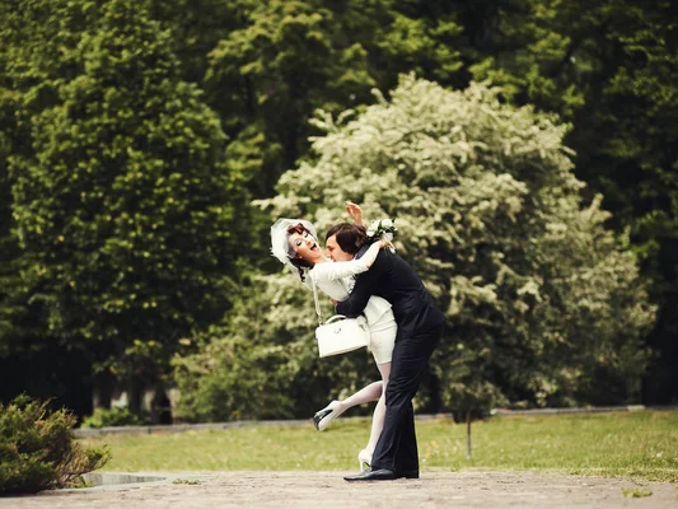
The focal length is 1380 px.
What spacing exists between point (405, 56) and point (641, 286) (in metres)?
9.72

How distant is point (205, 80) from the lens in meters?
40.5

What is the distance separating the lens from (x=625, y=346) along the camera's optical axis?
37452mm

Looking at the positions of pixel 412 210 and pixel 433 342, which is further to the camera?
pixel 412 210

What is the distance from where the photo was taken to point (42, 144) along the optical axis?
35.6 metres

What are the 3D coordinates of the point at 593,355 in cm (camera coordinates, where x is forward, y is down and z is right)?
(3557, 260, 655)

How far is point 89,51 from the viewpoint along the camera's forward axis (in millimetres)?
36375

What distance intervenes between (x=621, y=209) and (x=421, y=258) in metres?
11.9

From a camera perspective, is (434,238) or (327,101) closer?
(434,238)

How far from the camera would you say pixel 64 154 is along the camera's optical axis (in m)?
35.2

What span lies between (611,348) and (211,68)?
1402 cm

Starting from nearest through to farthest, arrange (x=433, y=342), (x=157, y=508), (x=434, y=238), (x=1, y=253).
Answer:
(x=157, y=508), (x=433, y=342), (x=434, y=238), (x=1, y=253)

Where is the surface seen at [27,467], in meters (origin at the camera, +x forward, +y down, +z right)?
(9.81, 1.52, -2.22)

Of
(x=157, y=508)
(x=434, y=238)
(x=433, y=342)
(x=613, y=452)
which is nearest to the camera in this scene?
(x=157, y=508)

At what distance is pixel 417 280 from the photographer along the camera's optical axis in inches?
431

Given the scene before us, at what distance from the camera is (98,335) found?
34786 millimetres

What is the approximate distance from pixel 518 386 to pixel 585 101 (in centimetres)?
1098

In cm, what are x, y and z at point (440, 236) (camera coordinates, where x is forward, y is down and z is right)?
(3098, -41, 229)

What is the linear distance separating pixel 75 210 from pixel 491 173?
1074 centimetres

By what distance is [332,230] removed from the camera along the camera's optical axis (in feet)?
36.5

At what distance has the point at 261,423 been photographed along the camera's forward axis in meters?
31.5

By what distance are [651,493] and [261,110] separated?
32748mm

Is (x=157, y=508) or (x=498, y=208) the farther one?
(x=498, y=208)
